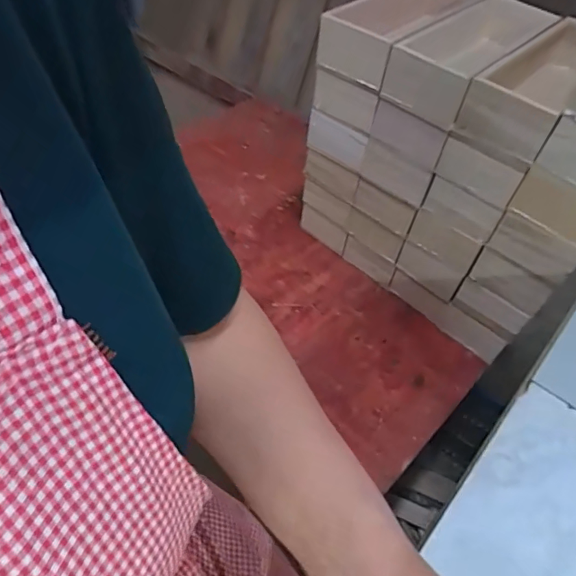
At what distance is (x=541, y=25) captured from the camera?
0.649 m

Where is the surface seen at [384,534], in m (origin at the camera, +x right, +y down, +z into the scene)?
(0.045, 0.116, 0.223)

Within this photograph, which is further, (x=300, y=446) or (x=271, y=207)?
(x=271, y=207)

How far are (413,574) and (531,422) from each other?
0.263 meters

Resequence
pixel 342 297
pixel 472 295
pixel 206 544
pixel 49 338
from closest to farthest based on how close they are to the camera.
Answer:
pixel 49 338 → pixel 206 544 → pixel 472 295 → pixel 342 297

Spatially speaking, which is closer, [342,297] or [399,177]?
[399,177]

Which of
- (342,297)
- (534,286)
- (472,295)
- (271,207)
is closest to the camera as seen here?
(534,286)

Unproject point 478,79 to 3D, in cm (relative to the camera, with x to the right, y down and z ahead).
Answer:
(20.6, -22.4, 52.9)

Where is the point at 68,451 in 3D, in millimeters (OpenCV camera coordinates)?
(-69, 51, 150)

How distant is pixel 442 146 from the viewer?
0.603 meters

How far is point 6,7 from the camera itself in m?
0.137

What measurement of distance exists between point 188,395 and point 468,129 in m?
0.490

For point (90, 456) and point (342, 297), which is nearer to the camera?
point (90, 456)

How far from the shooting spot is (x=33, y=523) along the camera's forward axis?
137mm

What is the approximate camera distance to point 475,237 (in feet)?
2.104

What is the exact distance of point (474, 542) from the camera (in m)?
0.346

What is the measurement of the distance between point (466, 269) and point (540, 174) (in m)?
0.179

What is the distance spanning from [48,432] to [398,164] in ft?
1.945

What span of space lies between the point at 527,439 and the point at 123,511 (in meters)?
0.360

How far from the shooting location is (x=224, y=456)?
27.7 cm

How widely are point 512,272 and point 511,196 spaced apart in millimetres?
114

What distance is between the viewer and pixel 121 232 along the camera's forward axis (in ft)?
0.585

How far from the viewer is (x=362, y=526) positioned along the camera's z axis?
0.744 ft
